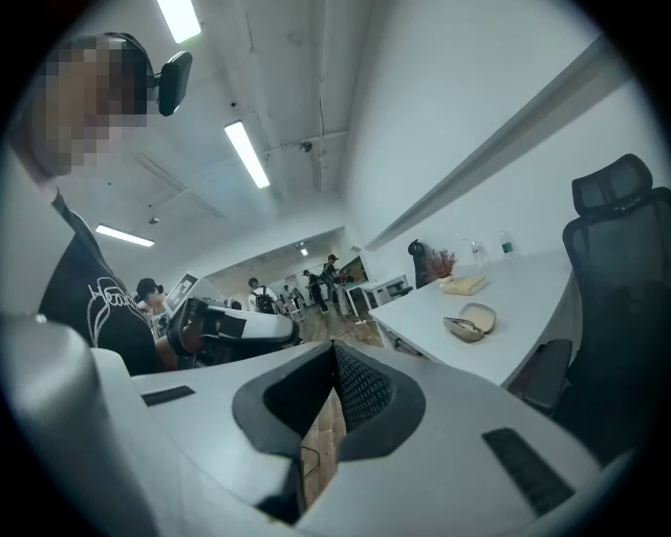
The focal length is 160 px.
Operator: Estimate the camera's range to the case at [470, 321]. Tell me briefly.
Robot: Roughly 0.41 m from the viewpoint.
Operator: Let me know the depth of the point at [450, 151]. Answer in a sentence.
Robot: Its depth is about 0.80 m.
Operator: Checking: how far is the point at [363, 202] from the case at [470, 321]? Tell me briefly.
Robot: Roughly 2.47 m.
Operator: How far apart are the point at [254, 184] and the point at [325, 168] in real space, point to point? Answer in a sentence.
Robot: They're about 1.41 m apart.
